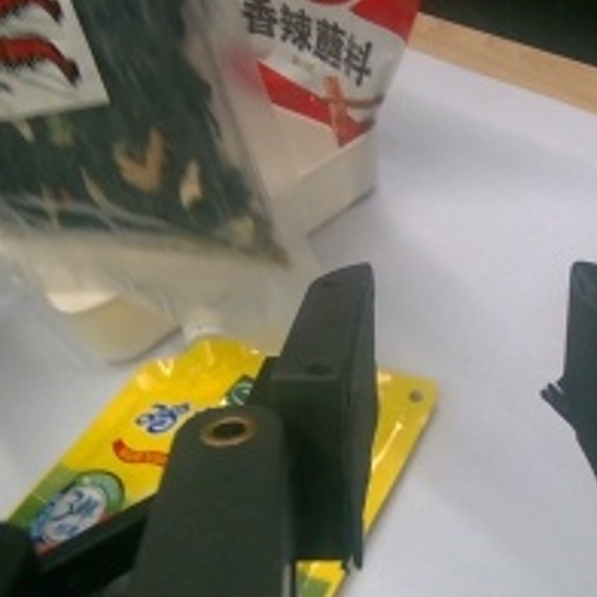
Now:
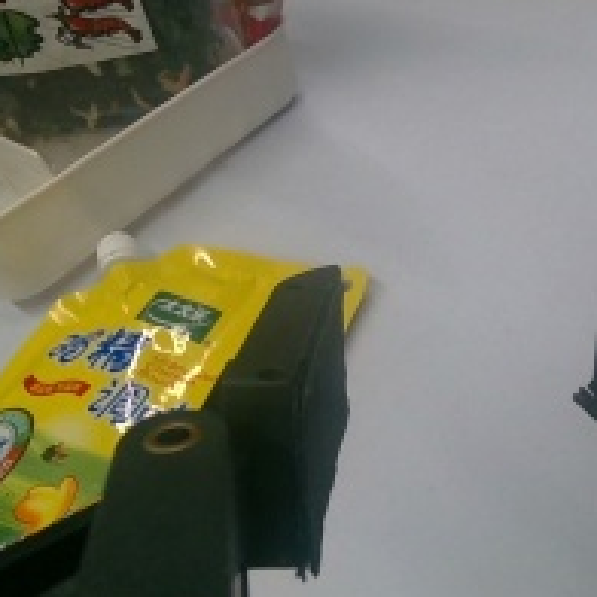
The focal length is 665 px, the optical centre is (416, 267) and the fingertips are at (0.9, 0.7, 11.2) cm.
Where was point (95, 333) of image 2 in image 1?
[182, 407]
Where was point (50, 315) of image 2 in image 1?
[136, 378]
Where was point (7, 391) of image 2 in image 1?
[96, 451]
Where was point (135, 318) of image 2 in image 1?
[219, 398]
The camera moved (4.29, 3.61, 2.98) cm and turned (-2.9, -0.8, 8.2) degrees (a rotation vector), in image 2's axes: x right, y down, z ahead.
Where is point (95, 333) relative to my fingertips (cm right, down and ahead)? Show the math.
In image 1: (182, 407)
Lens distortion: small
With the camera's turn undone = (182, 407) rotated by (2.9, 0.8, -8.2) degrees = (214, 402)
Parallax in x = 214 - 95 = 119 px
Pixels from centre = 214 - 416 = -202 px
Depth = (focal length * move right - pixels from centre * move ahead) / parallax = (665 * 4.29 - (-202) * 2.98) / 119 = (2852.85 - (-601.96)) / 119 = 3454.81 / 119 = 29.0 cm
Right of the camera = (x - centre x) * depth / focal length = (95 - 416) * 29.0 / 665 = -14.0 cm
Down from the camera = (y - centre y) * depth / focal length = (333 - 267) * 29.0 / 665 = 2.9 cm
Offset = (right, down, depth) - fingertips = (-14.0, 2.9, 29.0) - (0.9, 0.7, 11.2) = (-14.9, 2.2, 17.8) cm
Would the fingertips close on that exact spot? no
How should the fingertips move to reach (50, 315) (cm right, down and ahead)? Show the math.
In image 1: (136, 378)
Lens distortion: small
With the camera's turn undone = (136, 378) rotated by (2.9, 0.8, -8.2) degrees = (165, 381)
Parallax in x = 165 - 50 = 115 px
Pixels from centre = 165 - 416 = -251 px
Depth = (focal length * move right - pixels from centre * move ahead) / parallax = (665 * 4.29 - (-251) * 2.98) / 115 = (2852.85 - (-747.98)) / 115 = 3600.83 / 115 = 31.3 cm
Right of the camera ≈ -17.4 cm
Down from the camera ≈ 2.3 cm
Offset = (right, down, depth) - fingertips = (-17.4, 2.3, 31.3) - (0.9, 0.7, 11.2) = (-18.3, 1.6, 20.1) cm
Would the fingertips close on that exact spot? no
